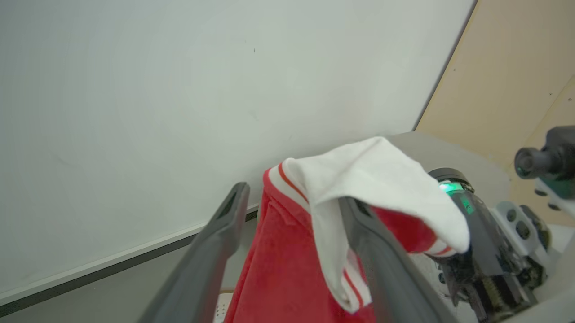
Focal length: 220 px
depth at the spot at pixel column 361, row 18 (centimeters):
72.1
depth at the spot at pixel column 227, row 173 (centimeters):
68.6
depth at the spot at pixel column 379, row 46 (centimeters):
86.0
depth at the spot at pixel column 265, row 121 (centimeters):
68.6
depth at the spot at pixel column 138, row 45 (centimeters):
39.6
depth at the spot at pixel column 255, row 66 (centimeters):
57.3
